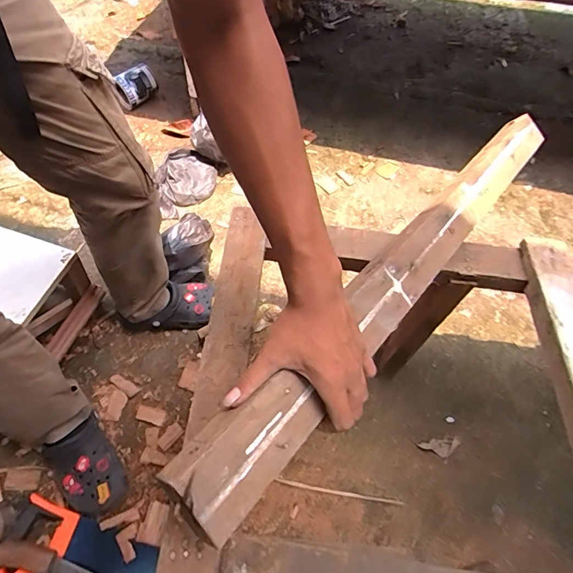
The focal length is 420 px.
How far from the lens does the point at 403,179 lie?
130.2 cm

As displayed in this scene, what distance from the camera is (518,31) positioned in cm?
182.4

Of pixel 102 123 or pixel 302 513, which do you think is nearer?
pixel 102 123

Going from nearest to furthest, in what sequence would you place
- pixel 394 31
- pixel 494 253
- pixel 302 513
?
pixel 494 253, pixel 302 513, pixel 394 31

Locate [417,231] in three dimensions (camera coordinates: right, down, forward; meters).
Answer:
(0.170, -0.075, 0.567)

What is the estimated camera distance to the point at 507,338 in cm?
107.3

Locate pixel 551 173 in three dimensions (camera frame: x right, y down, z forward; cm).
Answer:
(83.4, -36.6, 138.9)

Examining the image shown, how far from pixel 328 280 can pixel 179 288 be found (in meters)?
0.639

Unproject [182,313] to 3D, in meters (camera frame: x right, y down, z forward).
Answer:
(-0.235, 0.056, 0.946)

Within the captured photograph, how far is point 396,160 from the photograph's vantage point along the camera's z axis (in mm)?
1344

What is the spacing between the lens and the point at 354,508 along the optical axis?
853mm

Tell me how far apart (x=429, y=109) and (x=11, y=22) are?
1417 mm

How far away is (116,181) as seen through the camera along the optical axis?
57.1cm

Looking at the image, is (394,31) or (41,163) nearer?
(41,163)

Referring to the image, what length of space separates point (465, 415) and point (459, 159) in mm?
770

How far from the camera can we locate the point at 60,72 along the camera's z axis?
17.81 inches

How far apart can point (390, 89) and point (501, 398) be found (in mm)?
1096

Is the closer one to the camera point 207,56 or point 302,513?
point 207,56

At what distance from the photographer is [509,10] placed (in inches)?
74.35

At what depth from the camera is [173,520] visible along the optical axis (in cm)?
42.6

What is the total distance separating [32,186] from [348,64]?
1.248 metres

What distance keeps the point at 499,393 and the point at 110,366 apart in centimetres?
85.8

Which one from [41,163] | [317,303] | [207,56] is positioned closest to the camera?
[207,56]
